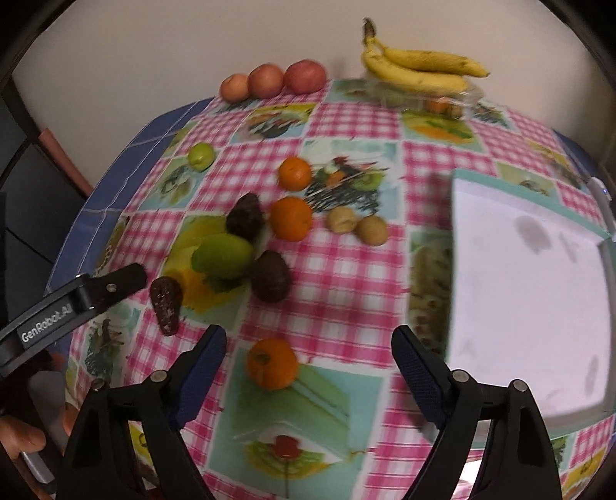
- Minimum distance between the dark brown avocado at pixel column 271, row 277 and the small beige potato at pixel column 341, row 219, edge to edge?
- ~4.9 centimeters
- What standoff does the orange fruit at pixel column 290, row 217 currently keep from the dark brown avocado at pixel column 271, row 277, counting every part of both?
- ~1.6 centimeters
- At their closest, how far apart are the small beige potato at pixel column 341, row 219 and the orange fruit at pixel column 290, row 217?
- ~1.3 centimeters
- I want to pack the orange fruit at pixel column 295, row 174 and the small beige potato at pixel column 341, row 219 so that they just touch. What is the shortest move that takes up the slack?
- ~5.1 centimeters
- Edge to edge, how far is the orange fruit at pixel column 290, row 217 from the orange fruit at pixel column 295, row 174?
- ~4.1 centimeters
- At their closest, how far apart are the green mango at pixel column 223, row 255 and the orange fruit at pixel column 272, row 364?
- ~5.9 centimeters
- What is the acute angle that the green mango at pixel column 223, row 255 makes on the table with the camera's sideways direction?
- ~2°
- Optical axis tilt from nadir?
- ~31°
